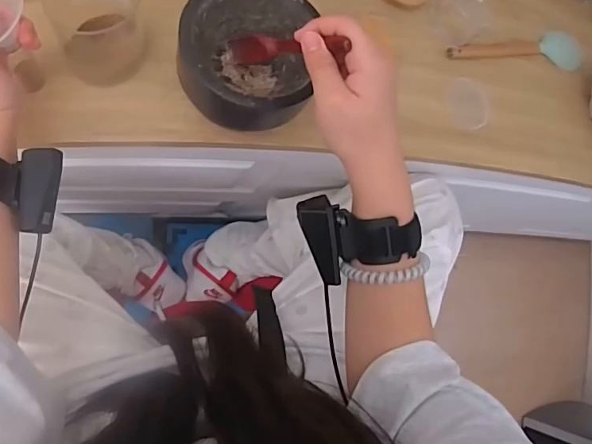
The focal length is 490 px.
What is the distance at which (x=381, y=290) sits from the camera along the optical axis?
1.314 ft

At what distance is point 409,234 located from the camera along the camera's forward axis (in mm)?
374

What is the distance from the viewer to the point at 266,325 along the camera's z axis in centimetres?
49.5

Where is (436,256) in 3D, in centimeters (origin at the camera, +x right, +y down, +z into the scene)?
(17.7, 3.8, 59.4)

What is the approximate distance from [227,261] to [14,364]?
51.5 cm

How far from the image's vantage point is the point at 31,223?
346 mm

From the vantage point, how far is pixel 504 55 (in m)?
0.629

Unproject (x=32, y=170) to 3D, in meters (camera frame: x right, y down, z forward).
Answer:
(-0.207, -0.045, 0.351)

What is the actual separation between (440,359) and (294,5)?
1.094ft

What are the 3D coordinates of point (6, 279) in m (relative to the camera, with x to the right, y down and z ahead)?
(-0.228, 0.044, 0.339)

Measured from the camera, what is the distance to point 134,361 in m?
0.432

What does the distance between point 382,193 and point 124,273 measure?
49.6 centimetres

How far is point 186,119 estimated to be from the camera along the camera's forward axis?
19.06 inches

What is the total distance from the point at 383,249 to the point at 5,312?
298 mm

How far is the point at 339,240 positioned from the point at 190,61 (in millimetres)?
196

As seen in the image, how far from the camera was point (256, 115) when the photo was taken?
1.543 feet

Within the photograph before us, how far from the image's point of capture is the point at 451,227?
627 mm
